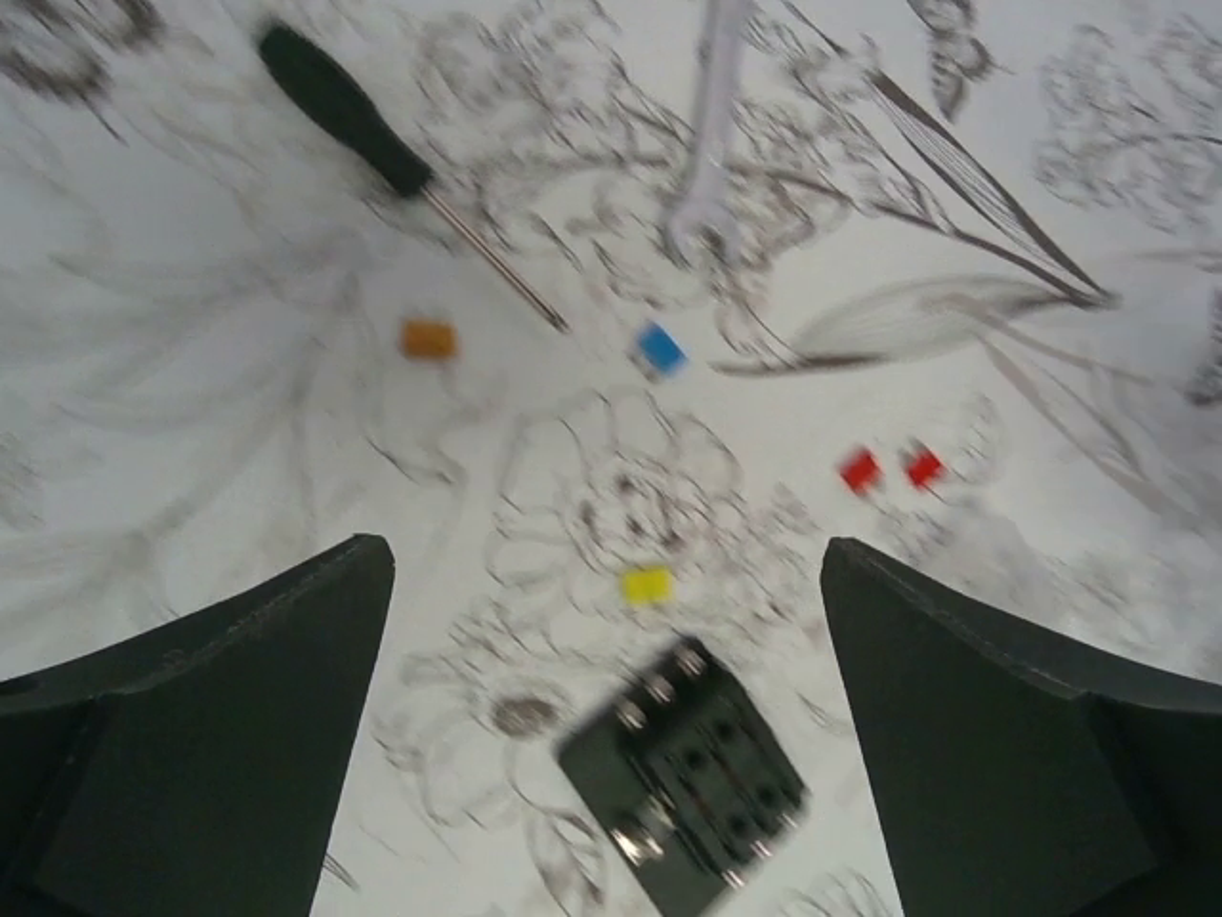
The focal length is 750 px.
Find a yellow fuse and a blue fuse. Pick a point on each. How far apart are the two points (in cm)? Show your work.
Yellow fuse: at (646, 583), depth ≈ 29.1 cm
Blue fuse: at (659, 358), depth ≈ 30.6 cm
Offset across the image ≈ 9.0 cm
Depth offset = 30.6 - 29.1 = 1.5 cm
Straight-line distance = √(offset across the image² + depth offset²) = √(9.0² + 1.5²) = 9.1 cm
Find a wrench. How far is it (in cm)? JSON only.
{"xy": [701, 218], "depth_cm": 32.5}
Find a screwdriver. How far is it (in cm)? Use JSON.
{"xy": [319, 86], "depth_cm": 26.0}
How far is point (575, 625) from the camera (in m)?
0.279
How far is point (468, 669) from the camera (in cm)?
26.2
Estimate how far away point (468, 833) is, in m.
0.254
